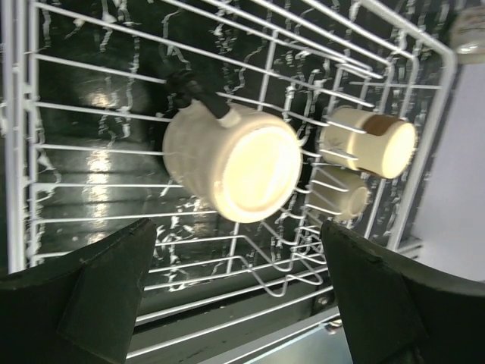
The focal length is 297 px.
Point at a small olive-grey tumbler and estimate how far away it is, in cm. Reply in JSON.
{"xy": [344, 193], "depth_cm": 35.2}
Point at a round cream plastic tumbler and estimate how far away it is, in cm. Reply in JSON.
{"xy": [236, 162], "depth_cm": 19.8}
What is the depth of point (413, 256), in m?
0.741
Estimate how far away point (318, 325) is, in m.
0.557
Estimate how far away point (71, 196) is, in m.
0.248
